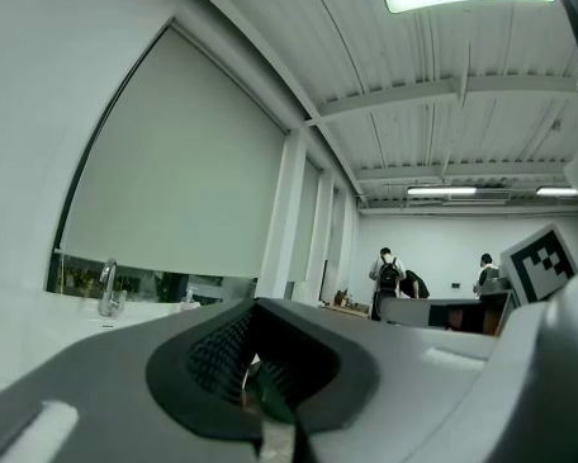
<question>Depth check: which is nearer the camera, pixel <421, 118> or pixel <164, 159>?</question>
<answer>Pixel <164, 159>.</answer>
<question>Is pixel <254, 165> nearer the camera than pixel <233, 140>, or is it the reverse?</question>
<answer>Looks like pixel <233, 140>.</answer>
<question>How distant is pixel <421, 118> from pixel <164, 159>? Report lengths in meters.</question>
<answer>~2.67 m</answer>
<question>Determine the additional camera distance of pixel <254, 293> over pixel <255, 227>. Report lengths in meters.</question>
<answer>About 0.51 m further away.</answer>
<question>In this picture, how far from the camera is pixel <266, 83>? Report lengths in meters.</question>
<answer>1.36 m, roughly.</answer>
